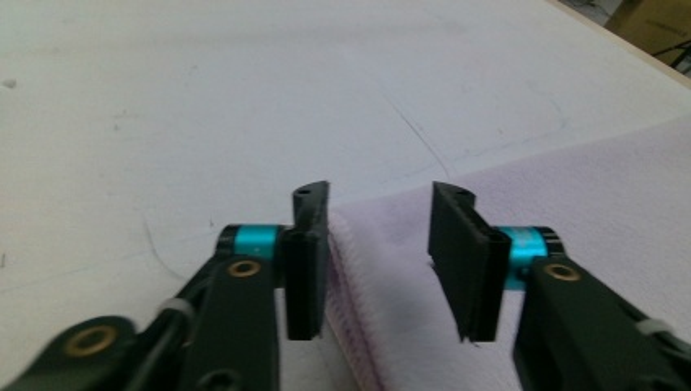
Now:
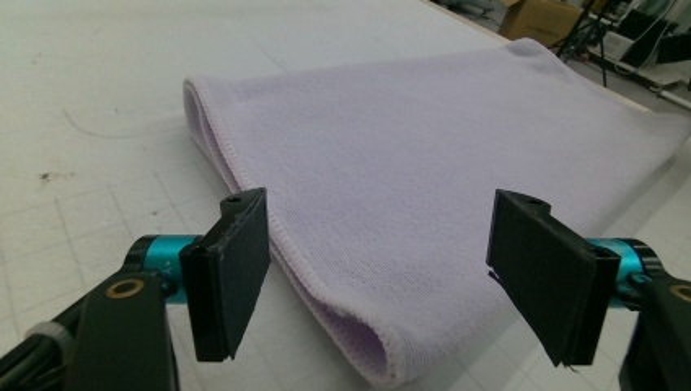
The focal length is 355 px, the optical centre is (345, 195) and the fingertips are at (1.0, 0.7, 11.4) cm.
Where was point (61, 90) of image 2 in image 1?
[144, 182]
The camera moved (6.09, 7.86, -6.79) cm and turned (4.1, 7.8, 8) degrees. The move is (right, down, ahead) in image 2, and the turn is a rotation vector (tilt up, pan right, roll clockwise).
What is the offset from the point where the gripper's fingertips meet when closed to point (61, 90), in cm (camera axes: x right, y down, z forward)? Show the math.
In image 1: (144, 182)
Lens distortion: small
With the camera's turn undone = (144, 182) rotated by (-4.1, -7.8, -8) degrees = (76, 242)
Parallax in y = 242 - 90 = 152 px
Pixels from centre = 242 - 195 = 47 px
Depth = (focal length · move down - pixels from centre · move ahead) / parallax = (355 · 7.86 - 47 · (-6.79)) / 152 = (2790.3 - (-319.13)) / 152 = 3109.43 / 152 = 20.5 cm
Right of the camera ≈ -16.6 cm
Down from the camera ≈ -6.1 cm
Offset = (right, down, depth) - fingertips = (-16.6, -6.1, 20.5) - (1.0, 0.7, 11.4) = (-17.6, -6.8, 9.1) cm
Between the fingers? no
